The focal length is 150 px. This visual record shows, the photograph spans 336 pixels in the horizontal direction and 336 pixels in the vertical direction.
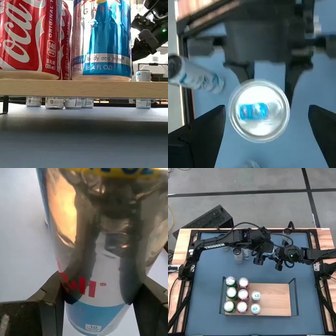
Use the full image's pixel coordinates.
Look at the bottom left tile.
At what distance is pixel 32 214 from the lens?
0.345 m

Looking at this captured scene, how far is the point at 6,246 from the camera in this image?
282 millimetres

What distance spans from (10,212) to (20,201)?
0.042 m

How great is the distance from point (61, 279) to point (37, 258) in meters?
0.212

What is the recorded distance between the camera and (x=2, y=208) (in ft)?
1.101

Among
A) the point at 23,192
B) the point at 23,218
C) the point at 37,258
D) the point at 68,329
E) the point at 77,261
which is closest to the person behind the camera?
the point at 77,261

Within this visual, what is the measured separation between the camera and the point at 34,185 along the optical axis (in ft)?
1.340

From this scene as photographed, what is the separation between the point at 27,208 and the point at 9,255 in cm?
13.2

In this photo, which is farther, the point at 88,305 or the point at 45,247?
the point at 45,247

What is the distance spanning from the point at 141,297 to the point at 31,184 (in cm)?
42.5

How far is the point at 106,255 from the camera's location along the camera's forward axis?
5.5cm

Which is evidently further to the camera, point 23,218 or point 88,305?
point 23,218

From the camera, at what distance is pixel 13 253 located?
0.909 ft

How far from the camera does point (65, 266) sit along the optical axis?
68mm

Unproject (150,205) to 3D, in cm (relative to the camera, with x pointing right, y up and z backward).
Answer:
(1.9, 1.3, -4.2)

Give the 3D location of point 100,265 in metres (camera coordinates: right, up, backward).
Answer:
(0.006, -0.005, -0.059)

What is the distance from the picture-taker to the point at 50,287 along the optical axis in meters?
0.076

